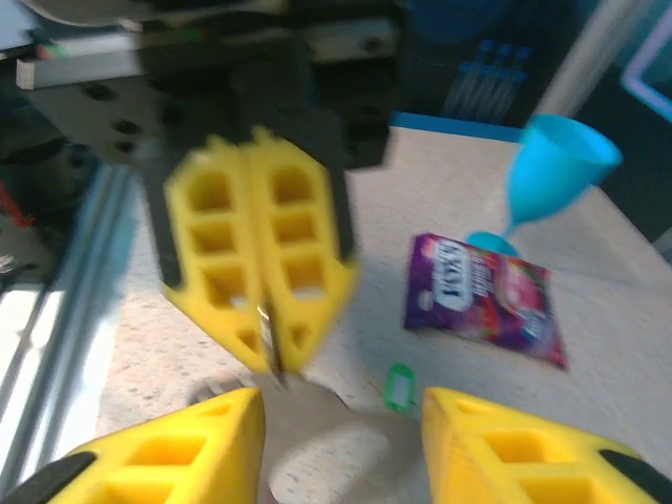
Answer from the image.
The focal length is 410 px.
**Question:** Which one is closer up, the purple packet or the green tag?
**Answer:** the green tag

**Question:** I need the width of the green tag. In m, please.
**Answer:** 0.026 m

**Question:** How far is the green tag near (397, 386) from the purple packet near (482, 298)? In m, please.
**Answer:** 0.129 m

